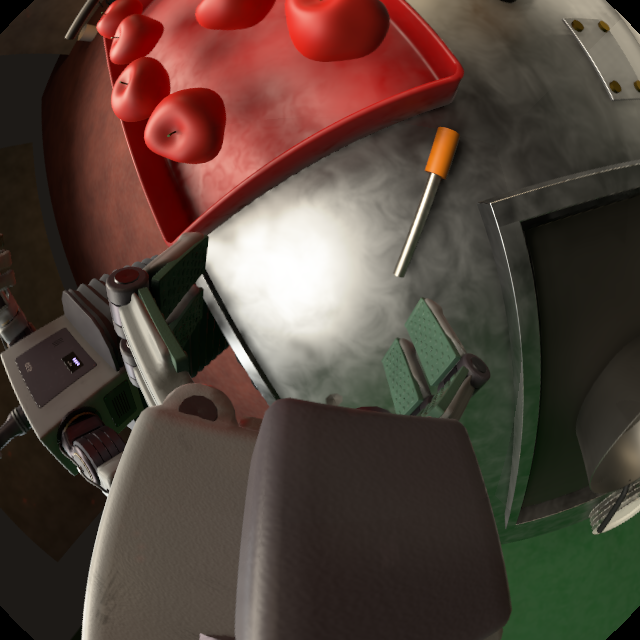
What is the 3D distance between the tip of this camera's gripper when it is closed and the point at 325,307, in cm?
26.0

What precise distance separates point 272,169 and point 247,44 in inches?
10.57

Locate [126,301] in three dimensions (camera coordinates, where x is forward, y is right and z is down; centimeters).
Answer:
(6.6, -6.1, -0.6)

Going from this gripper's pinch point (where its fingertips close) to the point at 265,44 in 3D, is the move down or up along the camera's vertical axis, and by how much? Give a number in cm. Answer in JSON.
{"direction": "up", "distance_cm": 40.8}

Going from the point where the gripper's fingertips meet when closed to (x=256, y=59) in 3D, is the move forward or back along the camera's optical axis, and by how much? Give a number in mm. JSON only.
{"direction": "forward", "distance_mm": 103}

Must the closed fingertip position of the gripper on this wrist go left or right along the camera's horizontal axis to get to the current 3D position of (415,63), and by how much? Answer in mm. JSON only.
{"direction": "right", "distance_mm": 126}

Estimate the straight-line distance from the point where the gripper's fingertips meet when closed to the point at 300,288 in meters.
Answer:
0.26

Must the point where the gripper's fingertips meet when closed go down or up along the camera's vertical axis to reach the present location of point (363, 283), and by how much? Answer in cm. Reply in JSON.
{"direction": "up", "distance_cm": 4.4}

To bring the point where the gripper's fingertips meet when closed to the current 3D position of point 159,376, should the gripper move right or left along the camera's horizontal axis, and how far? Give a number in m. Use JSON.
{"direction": "left", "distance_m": 0.032}

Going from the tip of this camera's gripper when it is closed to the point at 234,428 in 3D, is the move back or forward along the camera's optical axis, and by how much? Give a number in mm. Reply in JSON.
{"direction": "back", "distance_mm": 90}

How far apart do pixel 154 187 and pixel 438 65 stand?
451 millimetres

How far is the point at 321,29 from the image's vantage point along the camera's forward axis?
117 millimetres

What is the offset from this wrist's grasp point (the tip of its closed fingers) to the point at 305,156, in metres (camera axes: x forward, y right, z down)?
(0.126, -0.010, -0.185)

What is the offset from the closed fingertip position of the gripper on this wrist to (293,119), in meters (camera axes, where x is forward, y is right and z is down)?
(0.141, -0.029, -0.265)

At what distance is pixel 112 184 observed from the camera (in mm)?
1563

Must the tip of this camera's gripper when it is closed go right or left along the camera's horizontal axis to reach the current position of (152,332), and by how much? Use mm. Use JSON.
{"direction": "left", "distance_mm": 37}

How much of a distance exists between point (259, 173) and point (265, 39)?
0.26 meters

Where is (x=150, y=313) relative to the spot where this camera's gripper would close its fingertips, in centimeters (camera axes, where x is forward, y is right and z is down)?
(-7.4, -4.1, 0.6)

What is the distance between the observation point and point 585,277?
22.0cm

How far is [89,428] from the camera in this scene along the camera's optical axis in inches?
13.89
